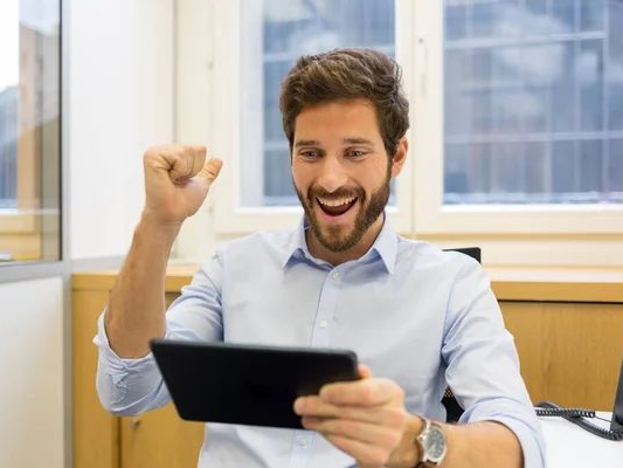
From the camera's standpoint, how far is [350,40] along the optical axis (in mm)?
2522

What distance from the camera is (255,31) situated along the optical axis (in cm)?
262

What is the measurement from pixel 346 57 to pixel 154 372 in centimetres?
69

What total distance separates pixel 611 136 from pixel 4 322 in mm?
1980

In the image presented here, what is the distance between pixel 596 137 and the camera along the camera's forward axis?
2.27m

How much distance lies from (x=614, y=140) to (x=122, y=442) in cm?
188

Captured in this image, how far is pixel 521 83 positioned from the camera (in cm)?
232

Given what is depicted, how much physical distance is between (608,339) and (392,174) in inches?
29.9

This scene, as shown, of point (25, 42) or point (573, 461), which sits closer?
point (573, 461)

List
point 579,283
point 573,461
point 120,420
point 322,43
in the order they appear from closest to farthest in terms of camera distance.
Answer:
1. point 573,461
2. point 579,283
3. point 120,420
4. point 322,43

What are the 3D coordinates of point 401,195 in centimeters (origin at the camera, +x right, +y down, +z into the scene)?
(32, -14, 238)

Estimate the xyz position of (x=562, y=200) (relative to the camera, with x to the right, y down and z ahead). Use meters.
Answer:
(0.87, -0.12, 2.29)

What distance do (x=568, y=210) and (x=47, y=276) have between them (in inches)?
65.8

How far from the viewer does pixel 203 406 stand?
757 mm

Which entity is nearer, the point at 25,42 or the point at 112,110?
the point at 25,42

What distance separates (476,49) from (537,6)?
25cm

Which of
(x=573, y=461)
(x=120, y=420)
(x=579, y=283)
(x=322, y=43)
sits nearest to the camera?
(x=573, y=461)

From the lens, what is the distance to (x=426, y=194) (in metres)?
2.36

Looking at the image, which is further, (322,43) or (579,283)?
(322,43)

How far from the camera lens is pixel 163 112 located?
2.58 m

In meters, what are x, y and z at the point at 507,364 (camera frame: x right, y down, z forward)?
(0.32, 0.21, 1.09)

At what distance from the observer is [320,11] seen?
255 centimetres

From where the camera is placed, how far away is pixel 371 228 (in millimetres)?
1347
